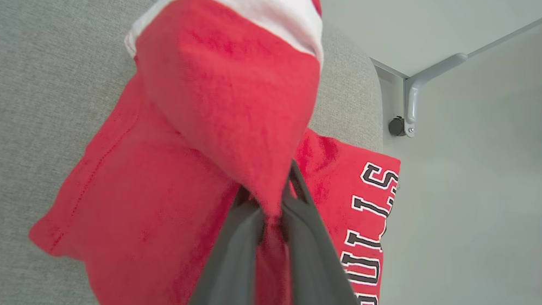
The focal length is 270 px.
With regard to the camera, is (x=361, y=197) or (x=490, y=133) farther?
(x=490, y=133)

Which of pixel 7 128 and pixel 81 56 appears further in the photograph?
pixel 81 56

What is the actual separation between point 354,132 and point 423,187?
0.853 meters

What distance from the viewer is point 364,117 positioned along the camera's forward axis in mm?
332

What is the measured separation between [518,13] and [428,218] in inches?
27.07

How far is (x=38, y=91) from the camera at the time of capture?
6.87 inches

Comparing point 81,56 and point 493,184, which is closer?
point 81,56

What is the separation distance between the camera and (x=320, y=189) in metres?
0.236

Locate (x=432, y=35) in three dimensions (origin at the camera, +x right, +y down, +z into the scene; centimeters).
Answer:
(40.8, -29.8, 67.7)

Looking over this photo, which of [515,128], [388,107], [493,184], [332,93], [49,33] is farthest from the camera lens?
[515,128]

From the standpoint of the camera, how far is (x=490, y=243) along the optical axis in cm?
109.7

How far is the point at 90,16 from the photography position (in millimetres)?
201

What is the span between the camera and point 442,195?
41.23 inches

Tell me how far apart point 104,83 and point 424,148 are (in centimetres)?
112.3

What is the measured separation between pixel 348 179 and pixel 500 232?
1.292 m

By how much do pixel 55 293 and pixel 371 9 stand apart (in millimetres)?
733

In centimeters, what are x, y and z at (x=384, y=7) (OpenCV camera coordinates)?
(26.4, -33.7, 61.7)

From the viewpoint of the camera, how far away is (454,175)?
109.5cm

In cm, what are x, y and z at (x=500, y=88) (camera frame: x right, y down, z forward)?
(119.4, -33.1, 139.3)

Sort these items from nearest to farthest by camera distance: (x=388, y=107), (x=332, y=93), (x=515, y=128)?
(x=332, y=93) → (x=388, y=107) → (x=515, y=128)

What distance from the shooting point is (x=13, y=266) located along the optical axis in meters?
0.155

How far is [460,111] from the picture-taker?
120.4 centimetres

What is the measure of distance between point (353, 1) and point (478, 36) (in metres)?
0.334
